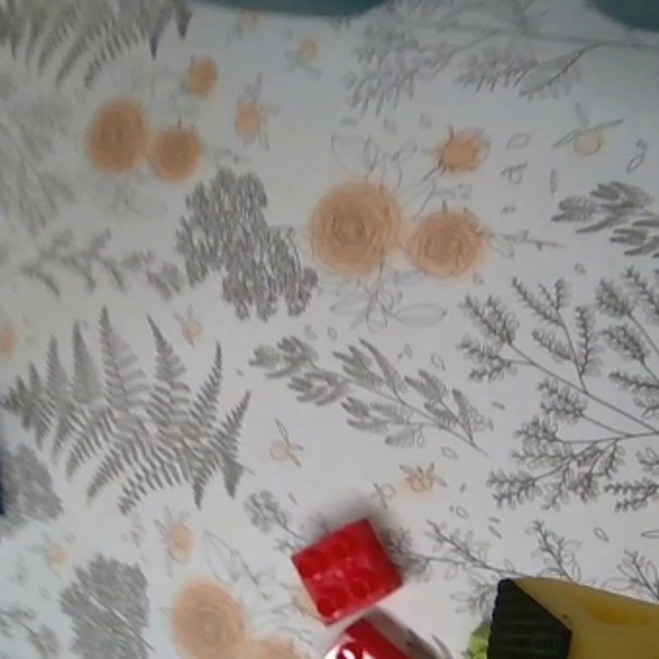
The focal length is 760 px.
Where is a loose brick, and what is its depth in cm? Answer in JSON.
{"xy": [349, 568], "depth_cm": 30.0}
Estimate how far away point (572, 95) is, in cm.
29.2
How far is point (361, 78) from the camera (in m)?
0.336
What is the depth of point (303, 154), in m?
0.348
